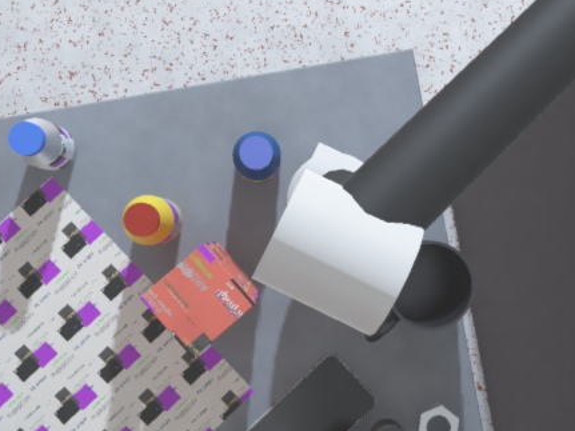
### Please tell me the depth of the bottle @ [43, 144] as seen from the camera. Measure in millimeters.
About 883 millimetres.

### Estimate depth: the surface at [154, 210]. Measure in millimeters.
About 857 millimetres.

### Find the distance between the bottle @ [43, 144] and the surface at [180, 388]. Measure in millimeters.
About 283 millimetres.

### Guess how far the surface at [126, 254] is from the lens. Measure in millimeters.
About 992 millimetres.

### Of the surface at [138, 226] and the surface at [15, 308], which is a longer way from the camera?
The surface at [15, 308].

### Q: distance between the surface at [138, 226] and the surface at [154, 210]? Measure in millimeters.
About 19 millimetres.

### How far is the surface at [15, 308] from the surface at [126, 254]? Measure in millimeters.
About 121 millimetres.

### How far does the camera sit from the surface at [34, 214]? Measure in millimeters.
About 991 millimetres.

